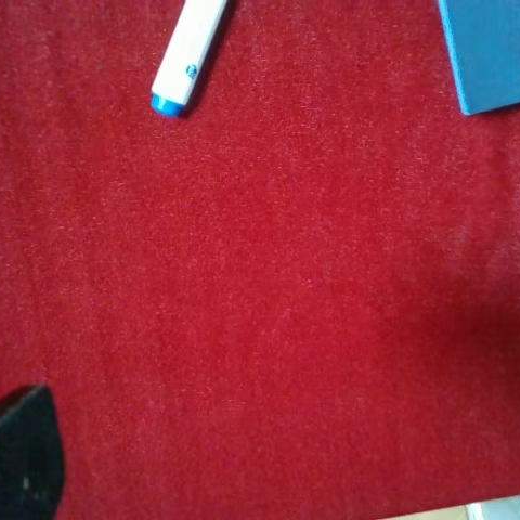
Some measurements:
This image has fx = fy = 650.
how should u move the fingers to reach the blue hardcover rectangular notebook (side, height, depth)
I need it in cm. 9.2 centimeters right; 4.8 centimeters up; 20.4 centimeters forward.
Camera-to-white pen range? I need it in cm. 30.1 centimeters.
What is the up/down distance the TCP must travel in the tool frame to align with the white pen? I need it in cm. 6.1 centimeters up.
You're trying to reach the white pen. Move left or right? Left.
